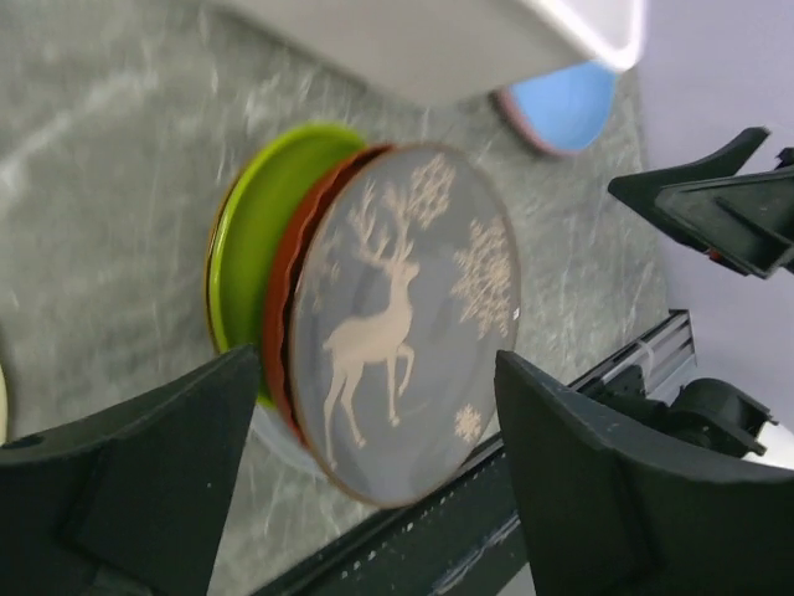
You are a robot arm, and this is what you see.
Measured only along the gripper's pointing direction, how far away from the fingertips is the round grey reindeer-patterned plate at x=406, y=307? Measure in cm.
10.4 cm
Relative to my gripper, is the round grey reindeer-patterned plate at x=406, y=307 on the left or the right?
right
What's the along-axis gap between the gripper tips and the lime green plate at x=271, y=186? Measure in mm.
91 mm
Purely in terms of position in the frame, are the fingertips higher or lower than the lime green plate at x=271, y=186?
lower
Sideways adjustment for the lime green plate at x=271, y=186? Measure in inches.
left 1.9 in
